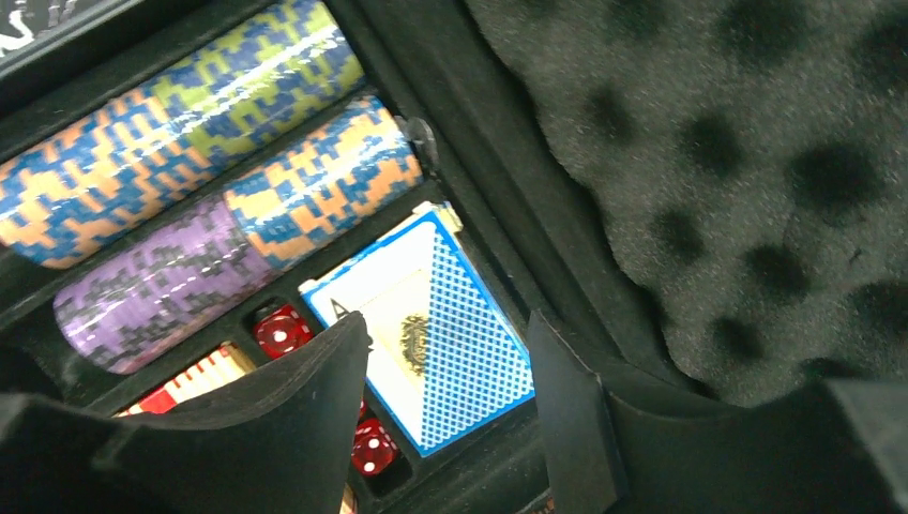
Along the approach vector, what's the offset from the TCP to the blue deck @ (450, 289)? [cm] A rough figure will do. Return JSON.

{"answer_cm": 3}

